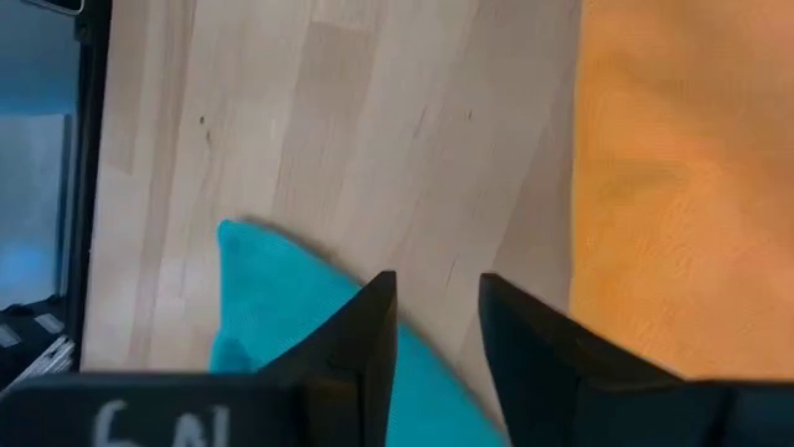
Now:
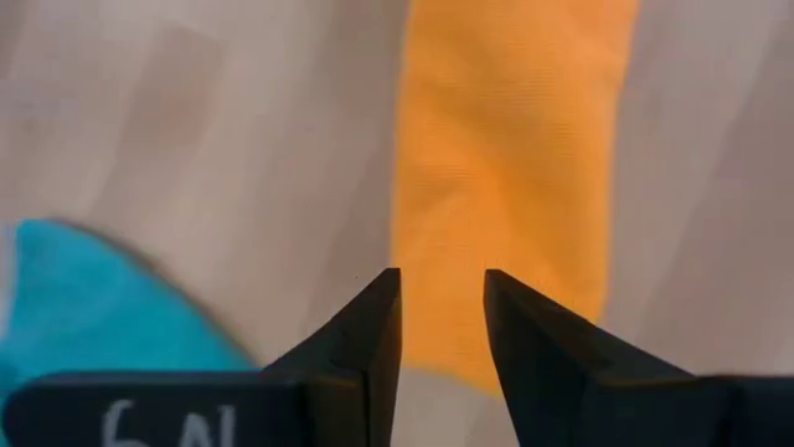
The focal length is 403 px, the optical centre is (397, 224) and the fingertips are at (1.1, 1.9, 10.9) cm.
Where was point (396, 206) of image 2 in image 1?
[576, 194]
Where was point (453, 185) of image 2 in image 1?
[659, 167]
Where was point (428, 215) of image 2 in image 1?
[627, 202]
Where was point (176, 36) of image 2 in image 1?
[328, 30]
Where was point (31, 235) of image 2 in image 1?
[229, 232]
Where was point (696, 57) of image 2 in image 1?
out of view
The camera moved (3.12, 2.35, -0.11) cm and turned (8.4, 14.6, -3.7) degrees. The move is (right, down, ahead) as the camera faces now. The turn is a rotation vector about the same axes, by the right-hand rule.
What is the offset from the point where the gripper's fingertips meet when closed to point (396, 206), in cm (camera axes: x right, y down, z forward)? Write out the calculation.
Same point in image 1: (576, 194)
Lens distortion: small
Corrected for the turn = (576, 194) rotated by (-8.4, -14.6, 3.7) degrees = (463, 261)
Shift in x = 463 − 396 = 67 px
Pixels from centre = 463 − 397 = 66 px
Depth = (focal length × move right − pixels from centre × move ahead) ÷ shift = (403 × 3.12 − 66 × (-0.11)) ÷ 67 = (1257.36 − (-7.26)) ÷ 67 = 1264.62 ÷ 67 = 18.9 cm
Right of the camera = (x − centre x) × depth ÷ focal length = (396 − 397) × 18.9 ÷ 403 = 0.0 cm
Down from the camera = (y − centre y) × depth ÷ focal length = (206 − 224) × 18.9 ÷ 403 = -0.8 cm
From the fingertips = (right, down, depth) − fingertips = (0.0, -0.8, 18.9) − (1.1, 1.9, 10.9) = (-1.1, -2.7, 8.0) cm
Between the fingers? no
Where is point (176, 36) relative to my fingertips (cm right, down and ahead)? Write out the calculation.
Same point in image 1: (328, 30)
Lens distortion: small
Corrected for the turn = (328, 30) rotated by (-8.4, -14.6, 3.7) degrees = (234, 80)
Shift in x = 234 − 176 = 58 px
Pixels from centre = 234 − 397 = -163 px
Depth = (focal length × move right − pixels from centre × move ahead) ÷ shift = (403 × 3.12 − (-163) × (-0.11)) ÷ 58 = (1257.36 − 17.93) ÷ 58 = 1239.43 ÷ 58 = 21.4 cm
Right of the camera ≈ -11.9 cm
Down from the camera ≈ -10.1 cm
From the fingertips = (right, down, depth) − fingertips = (-11.9, -10.1, 21.4) − (1.1, 1.9, 10.9) = (-13.0, -12.0, 10.5) cm
Between the fingers? no
